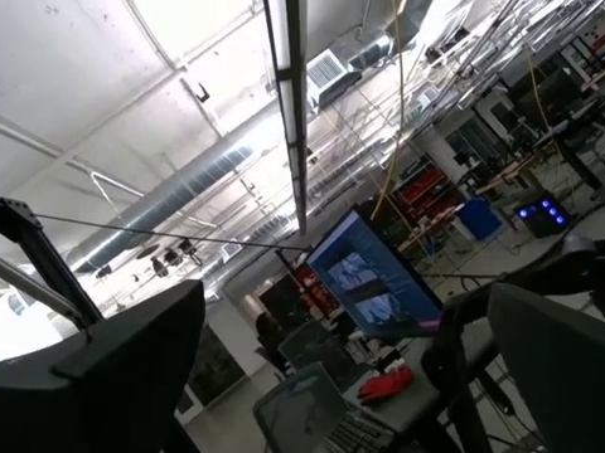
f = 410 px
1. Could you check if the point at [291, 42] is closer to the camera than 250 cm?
yep
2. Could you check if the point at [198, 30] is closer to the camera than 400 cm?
yep
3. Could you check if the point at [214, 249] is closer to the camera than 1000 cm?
yep
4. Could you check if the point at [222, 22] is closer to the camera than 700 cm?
yep
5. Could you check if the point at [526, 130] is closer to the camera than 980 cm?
yep
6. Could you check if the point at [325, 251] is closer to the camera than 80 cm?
nope
